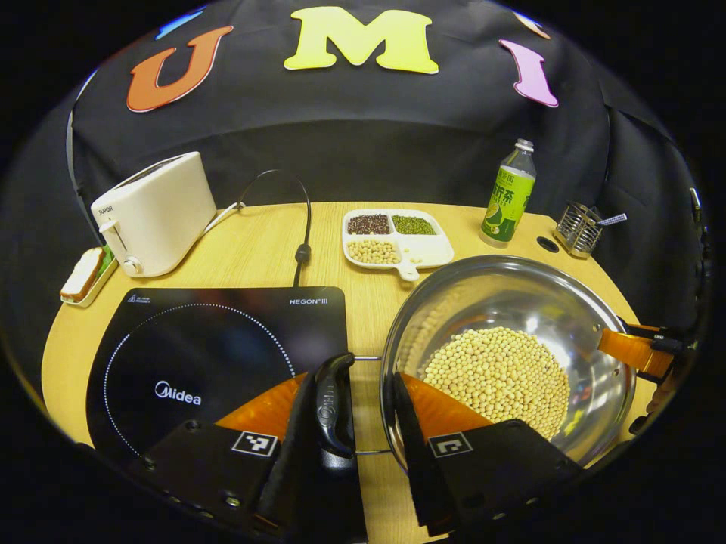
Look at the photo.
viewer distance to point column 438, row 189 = 52.8cm.
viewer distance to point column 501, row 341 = 20.2cm.
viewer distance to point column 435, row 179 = 51.3cm.
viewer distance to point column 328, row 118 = 39.3cm.
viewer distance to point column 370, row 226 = 35.4cm.
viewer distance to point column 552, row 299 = 19.7cm.
